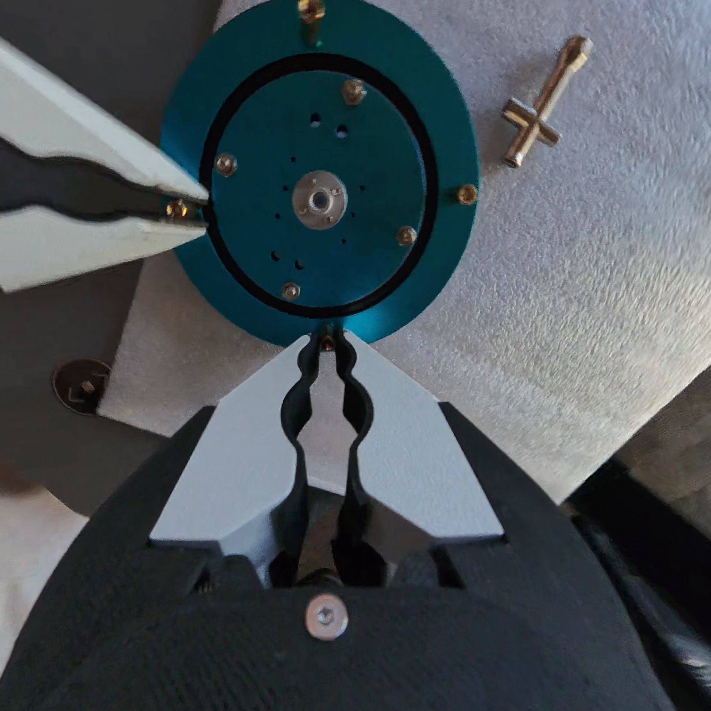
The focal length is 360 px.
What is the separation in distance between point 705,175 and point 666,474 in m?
1.36

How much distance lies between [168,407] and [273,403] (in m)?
0.12

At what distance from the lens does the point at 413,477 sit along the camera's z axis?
76 millimetres

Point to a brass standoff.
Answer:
(326, 343)

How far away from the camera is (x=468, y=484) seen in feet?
0.24

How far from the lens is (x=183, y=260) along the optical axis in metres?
0.14

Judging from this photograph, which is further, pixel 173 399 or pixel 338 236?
pixel 173 399

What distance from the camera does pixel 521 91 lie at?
158 millimetres

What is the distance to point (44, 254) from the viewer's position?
0.327 feet

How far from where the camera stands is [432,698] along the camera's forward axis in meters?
0.04

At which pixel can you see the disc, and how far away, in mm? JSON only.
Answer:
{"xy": [275, 219], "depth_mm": 138}

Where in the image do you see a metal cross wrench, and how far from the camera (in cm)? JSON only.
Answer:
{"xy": [537, 118], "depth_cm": 15.4}

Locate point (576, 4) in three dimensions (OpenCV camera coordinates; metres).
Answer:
(0.085, -0.137, 0.151)

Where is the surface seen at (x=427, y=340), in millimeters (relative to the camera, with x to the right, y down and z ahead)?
(36, -7, 188)

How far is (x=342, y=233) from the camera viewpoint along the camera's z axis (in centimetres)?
14.2

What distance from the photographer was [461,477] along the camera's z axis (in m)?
0.08

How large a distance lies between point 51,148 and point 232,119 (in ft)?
0.19

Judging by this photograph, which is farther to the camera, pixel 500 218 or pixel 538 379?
pixel 538 379

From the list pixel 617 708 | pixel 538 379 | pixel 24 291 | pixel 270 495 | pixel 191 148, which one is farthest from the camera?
pixel 538 379

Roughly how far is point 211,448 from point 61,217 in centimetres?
8.3
